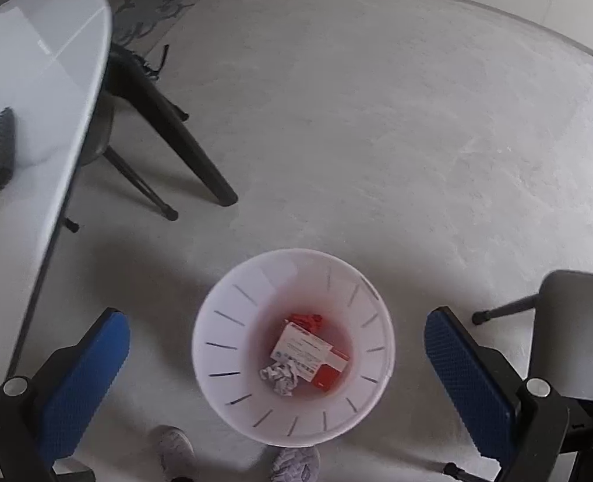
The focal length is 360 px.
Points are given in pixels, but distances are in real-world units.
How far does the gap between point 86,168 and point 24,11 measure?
0.823 m

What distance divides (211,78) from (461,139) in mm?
977

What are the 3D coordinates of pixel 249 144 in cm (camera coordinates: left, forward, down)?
(15.8, 116.9, -32.1)

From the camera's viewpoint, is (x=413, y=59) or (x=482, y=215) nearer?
(x=482, y=215)

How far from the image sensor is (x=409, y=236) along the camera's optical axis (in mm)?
991

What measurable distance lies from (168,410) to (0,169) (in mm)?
834

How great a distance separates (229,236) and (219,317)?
59.4cm

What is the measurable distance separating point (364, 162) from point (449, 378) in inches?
41.38

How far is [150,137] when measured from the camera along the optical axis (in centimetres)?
124.7

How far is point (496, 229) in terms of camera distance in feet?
3.157

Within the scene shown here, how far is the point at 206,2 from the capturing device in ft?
5.094

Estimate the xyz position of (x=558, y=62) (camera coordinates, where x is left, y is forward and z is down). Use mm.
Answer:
(-1205, 1151, -763)

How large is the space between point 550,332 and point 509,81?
1123mm

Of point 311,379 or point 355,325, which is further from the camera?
point 311,379

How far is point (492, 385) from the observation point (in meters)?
0.073

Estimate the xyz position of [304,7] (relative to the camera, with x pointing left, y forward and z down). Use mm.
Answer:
(-53, 1420, -1080)

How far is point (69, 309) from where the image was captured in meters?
1.033

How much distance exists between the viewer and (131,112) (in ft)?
4.320

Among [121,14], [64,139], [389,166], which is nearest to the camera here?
[64,139]

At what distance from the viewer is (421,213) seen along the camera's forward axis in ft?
3.319

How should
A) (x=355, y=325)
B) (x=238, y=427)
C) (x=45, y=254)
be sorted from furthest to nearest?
(x=355, y=325)
(x=238, y=427)
(x=45, y=254)

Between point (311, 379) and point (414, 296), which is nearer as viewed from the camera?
point (311, 379)

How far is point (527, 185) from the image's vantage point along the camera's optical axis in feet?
3.259
